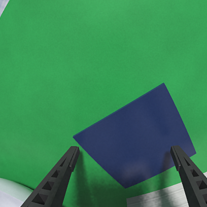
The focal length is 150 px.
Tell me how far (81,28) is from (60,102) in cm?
5.1

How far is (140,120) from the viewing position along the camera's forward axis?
0.105 m

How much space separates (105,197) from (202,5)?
0.194m

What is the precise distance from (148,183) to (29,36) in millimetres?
162

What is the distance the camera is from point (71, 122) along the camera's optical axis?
111mm

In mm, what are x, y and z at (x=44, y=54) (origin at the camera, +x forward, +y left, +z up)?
(93, 40, 32)

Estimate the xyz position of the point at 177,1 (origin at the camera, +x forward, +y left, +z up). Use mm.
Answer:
(74, -45, 65)

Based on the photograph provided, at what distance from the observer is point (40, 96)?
0.105 metres

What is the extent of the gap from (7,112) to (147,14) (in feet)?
0.416

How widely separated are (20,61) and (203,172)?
0.199m

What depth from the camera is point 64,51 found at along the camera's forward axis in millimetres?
92

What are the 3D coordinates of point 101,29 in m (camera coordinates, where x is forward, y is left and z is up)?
(0.086, 0.002, 0.044)

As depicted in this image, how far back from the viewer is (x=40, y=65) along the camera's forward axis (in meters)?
0.096

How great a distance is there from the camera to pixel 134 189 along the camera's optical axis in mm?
139

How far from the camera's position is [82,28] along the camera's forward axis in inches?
3.38

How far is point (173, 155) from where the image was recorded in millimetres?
93

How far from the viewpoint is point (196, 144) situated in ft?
0.375
